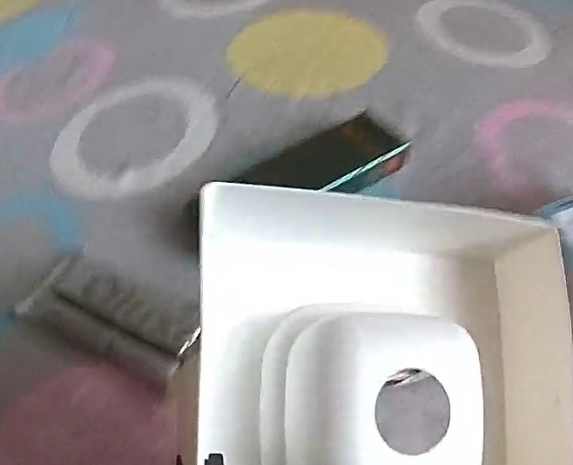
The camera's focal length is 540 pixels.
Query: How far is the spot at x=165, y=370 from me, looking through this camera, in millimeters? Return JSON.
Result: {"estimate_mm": 205}
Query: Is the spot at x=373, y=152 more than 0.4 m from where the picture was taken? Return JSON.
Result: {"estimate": false}
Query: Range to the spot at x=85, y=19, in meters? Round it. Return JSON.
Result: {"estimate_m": 0.42}
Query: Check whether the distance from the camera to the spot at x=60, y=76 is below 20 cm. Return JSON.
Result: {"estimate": false}
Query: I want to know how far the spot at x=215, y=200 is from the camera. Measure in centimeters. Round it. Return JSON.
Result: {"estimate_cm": 14}
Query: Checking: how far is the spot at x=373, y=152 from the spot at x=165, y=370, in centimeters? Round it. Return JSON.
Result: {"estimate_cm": 15}
